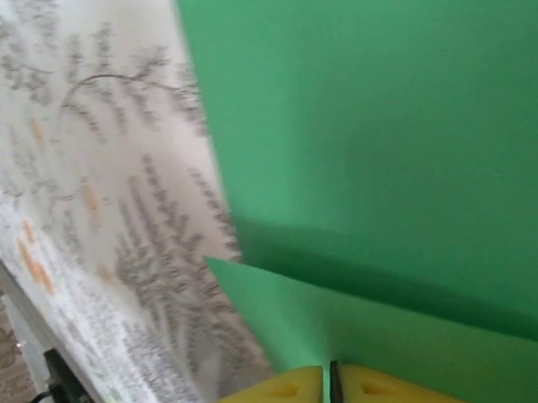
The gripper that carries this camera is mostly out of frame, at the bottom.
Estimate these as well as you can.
<question>does the sheet @ (442, 98) fall within 0.03 m of gripper tips
Yes or no?</question>
<answer>No</answer>
